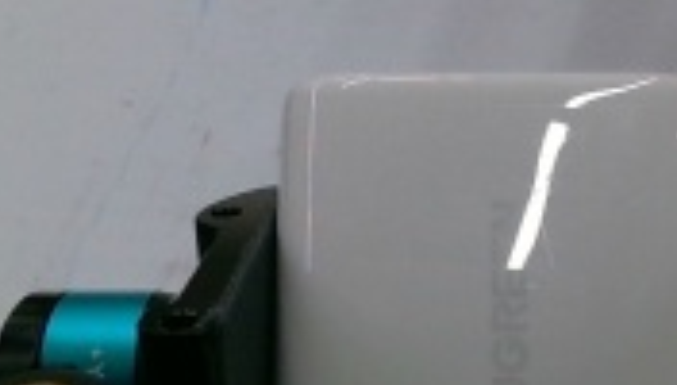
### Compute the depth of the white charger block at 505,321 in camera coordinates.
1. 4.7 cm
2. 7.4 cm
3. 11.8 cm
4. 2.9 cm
2.

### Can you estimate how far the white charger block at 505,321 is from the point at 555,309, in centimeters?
0.5 cm

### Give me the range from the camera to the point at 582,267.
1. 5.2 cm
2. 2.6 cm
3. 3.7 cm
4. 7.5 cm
4.

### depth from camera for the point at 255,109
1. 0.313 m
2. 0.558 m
1.

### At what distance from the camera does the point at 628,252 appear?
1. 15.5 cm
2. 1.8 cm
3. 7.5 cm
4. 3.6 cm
3.

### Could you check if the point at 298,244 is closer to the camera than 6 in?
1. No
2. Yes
2.

